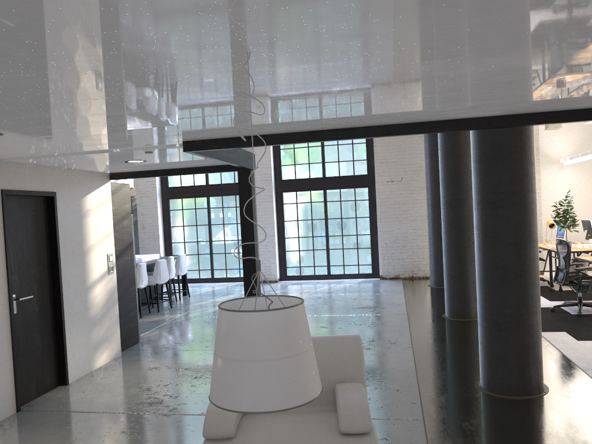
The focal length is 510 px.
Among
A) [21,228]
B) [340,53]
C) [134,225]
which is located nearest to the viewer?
[340,53]

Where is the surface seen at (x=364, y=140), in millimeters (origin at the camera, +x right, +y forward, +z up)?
(1651, 12352, 2162)

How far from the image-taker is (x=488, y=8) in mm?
1625

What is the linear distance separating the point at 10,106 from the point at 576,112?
351cm

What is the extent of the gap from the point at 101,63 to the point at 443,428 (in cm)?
338

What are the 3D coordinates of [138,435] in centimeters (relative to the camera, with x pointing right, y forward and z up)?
(-123, 401, -160)

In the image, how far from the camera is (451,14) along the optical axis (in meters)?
1.66

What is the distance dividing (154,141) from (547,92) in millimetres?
2750

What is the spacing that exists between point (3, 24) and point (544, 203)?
38.5 ft

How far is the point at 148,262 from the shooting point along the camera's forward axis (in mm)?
9786

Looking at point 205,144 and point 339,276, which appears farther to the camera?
point 339,276

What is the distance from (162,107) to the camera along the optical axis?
280 cm

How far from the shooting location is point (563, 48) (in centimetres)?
209

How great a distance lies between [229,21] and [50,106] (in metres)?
1.48

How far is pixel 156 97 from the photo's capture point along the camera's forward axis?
101 inches

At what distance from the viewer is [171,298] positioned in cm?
1085

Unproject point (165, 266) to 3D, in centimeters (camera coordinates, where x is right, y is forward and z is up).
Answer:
(-242, 948, -68)

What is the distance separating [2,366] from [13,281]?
765 mm

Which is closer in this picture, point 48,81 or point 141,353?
point 48,81

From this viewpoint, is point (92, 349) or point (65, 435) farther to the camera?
point (92, 349)

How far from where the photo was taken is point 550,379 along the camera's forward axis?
4.77 m

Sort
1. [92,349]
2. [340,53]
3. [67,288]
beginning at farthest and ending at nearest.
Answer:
[92,349]
[67,288]
[340,53]

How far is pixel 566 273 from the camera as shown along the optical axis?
7.38 meters
